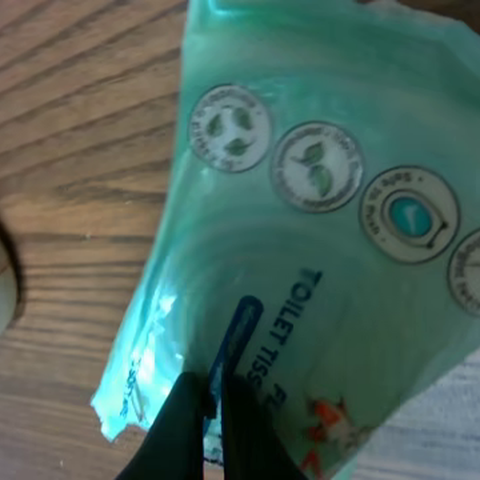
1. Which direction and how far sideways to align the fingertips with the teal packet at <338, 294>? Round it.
It comes to 2cm right.
